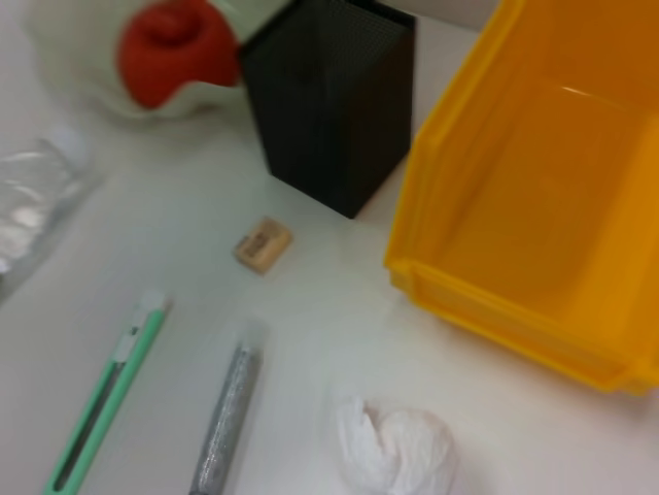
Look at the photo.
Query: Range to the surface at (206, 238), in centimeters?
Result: 41.6 cm.
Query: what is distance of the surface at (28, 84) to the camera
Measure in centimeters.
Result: 52.5 cm.
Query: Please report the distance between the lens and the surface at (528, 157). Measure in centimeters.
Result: 41.4 cm.
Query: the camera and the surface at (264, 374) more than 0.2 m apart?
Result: Yes.
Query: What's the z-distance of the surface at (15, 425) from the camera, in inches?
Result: 14.1 in.
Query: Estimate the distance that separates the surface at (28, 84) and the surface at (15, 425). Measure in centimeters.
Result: 30.0 cm.
